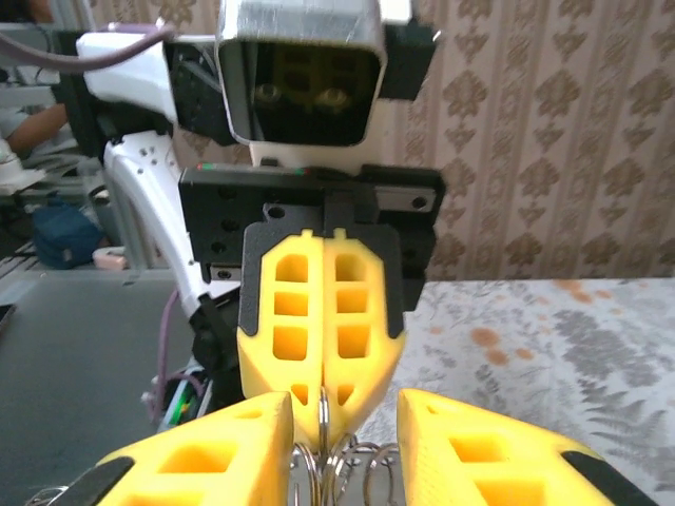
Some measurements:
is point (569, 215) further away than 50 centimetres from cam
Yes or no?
Yes.

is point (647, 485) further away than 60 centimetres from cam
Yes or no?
No.

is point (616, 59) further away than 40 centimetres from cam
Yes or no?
Yes.

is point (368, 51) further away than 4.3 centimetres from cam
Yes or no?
Yes.

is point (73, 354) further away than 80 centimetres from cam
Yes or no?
No.

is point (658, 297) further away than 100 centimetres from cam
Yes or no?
No.

